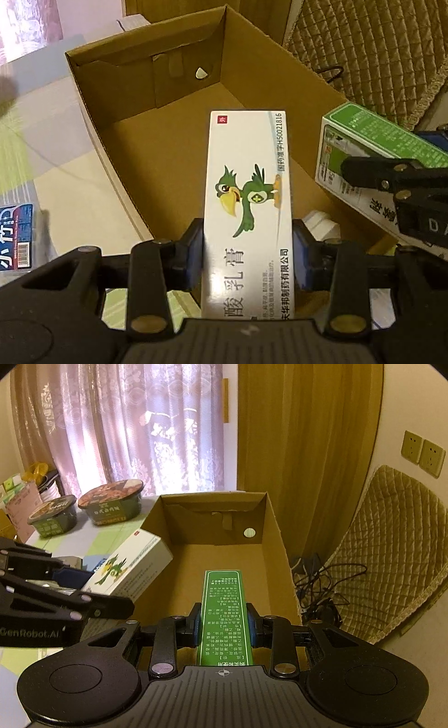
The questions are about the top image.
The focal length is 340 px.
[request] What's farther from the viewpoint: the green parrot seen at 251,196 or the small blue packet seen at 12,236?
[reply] the small blue packet
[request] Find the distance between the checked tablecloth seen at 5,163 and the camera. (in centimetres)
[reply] about 38.3cm
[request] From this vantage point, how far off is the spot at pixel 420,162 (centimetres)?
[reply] about 15.2cm
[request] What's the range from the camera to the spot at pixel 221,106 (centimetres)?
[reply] about 46.4cm
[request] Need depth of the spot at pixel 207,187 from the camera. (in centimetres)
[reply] about 14.9cm
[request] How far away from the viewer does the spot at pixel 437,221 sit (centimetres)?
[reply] about 11.4cm
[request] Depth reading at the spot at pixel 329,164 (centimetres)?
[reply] about 21.3cm
